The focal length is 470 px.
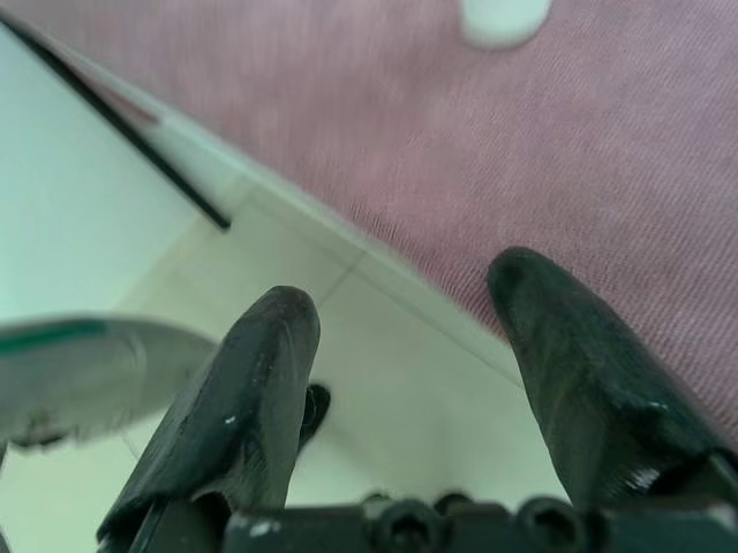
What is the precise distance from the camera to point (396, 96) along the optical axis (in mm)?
156

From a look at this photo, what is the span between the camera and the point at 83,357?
365 mm

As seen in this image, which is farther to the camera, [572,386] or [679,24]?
[679,24]

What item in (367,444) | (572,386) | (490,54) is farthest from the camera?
(367,444)

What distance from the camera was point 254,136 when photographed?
174 millimetres

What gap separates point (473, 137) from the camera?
13.6 centimetres

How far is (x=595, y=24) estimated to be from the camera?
140mm

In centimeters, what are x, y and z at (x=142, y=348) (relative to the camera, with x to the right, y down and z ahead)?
(-20.3, 6.9, 41.6)

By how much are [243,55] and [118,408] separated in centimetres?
33.4

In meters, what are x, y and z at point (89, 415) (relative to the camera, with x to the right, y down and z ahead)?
(-0.227, 0.117, 0.377)

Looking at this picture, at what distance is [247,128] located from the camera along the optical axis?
6.98 inches

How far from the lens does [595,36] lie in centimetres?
13.8

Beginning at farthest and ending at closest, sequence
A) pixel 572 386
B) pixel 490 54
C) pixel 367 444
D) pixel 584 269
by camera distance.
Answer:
1. pixel 367 444
2. pixel 490 54
3. pixel 584 269
4. pixel 572 386

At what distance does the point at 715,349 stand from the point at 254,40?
7.59 inches

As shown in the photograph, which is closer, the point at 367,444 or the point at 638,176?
the point at 638,176

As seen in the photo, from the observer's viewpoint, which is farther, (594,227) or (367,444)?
(367,444)

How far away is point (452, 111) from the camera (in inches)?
5.68

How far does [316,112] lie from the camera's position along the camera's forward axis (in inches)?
6.58

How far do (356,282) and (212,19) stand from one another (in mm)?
714

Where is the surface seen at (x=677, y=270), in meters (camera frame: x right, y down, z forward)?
(0.068, 0.000, 0.102)

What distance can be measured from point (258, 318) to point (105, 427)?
1.327ft

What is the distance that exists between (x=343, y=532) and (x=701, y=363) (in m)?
0.079

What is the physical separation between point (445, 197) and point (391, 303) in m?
0.756
